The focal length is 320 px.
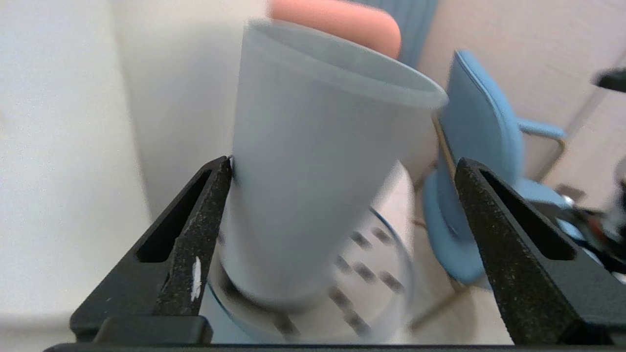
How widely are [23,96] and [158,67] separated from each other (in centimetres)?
4.4

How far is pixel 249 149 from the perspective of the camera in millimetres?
119

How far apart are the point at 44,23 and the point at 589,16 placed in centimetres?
127.1

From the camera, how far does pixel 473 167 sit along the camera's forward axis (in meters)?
0.123

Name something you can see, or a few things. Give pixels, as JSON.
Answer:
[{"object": "cup", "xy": [313, 122]}]

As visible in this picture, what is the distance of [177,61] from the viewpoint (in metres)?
0.128

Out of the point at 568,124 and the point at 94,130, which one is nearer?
the point at 94,130

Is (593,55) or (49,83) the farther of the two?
(593,55)

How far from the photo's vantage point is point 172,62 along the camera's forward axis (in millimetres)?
126

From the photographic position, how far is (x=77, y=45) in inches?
4.13

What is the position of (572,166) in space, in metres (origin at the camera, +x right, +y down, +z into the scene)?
(0.967, -0.041, 1.189)

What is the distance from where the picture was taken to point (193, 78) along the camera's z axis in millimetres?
136

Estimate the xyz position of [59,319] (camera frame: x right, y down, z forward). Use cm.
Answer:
(-14.8, 8.2, 18.4)

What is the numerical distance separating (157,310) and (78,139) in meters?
0.088

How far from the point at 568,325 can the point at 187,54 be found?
0.147 metres

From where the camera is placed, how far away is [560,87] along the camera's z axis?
41.08 inches

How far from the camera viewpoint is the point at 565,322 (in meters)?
0.070

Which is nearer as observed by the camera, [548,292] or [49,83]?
[548,292]
